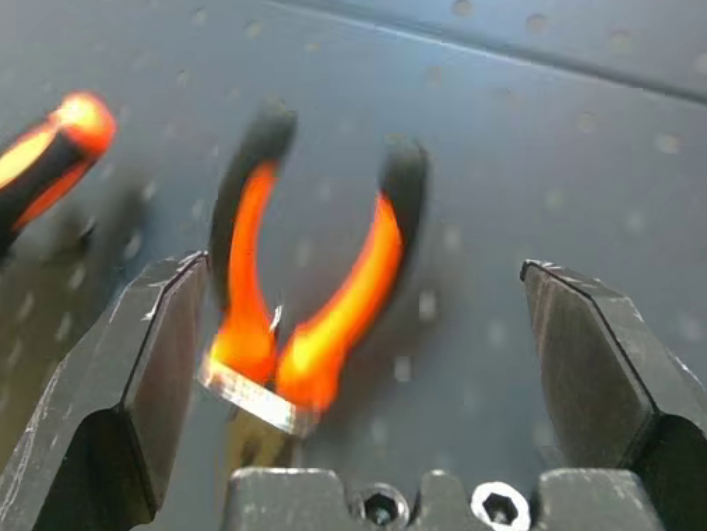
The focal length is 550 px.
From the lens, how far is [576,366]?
0.342 feet

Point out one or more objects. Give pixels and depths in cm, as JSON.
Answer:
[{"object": "pliers", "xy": [336, 324], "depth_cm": 17.4}]

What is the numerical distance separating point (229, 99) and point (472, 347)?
0.131 metres

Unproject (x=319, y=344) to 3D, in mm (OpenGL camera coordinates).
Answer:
(-11, -24, -175)

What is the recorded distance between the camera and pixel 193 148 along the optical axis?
0.727 ft

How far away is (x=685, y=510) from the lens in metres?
0.079

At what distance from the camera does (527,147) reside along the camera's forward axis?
18.3cm

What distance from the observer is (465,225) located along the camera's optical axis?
18.9cm

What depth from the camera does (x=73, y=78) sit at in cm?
24.0

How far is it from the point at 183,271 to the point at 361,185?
10.2cm

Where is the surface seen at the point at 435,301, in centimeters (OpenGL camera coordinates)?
(2.8, -1.2, -19.4)

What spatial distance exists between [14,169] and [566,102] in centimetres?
18.4

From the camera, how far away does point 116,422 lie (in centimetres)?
7.9

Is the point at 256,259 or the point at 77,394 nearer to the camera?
the point at 77,394

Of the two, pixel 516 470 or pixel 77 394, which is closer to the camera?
pixel 77 394

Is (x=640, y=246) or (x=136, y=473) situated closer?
(x=136, y=473)

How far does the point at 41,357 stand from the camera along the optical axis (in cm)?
25.2

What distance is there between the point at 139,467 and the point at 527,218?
0.141m
